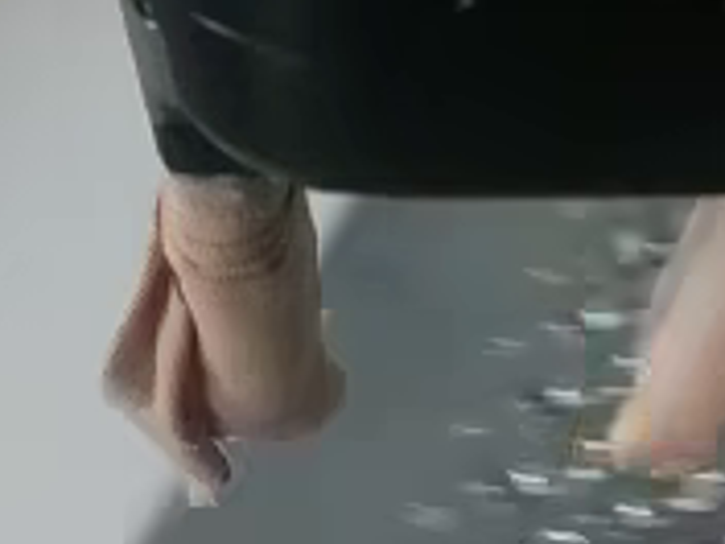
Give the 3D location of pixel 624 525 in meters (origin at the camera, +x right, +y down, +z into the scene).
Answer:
(0.047, 0.045, 0.219)

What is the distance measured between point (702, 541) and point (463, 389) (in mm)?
54

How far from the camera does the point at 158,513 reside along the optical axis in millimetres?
235

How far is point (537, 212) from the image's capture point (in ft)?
0.885

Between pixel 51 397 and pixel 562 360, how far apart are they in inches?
4.07

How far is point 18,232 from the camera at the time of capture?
289 millimetres

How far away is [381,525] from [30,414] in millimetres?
77

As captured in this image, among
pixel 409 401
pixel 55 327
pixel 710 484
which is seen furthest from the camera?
pixel 55 327

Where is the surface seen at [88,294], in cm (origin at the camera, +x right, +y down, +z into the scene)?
(-5.9, 0.5, 27.4)

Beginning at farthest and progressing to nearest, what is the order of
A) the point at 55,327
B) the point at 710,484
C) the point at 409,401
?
1. the point at 55,327
2. the point at 409,401
3. the point at 710,484

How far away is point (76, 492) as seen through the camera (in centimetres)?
24.1

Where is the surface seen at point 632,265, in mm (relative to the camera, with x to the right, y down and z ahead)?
(56, -1, 257)

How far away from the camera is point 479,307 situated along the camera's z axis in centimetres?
25.6

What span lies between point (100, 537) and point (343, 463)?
47mm

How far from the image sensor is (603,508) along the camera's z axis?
222 mm

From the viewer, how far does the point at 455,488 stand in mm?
229

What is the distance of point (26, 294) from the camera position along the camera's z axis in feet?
0.907

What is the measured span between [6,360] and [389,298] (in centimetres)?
8.1

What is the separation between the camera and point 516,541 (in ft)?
0.723

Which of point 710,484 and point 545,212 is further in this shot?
point 545,212

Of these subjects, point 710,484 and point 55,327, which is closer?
point 710,484
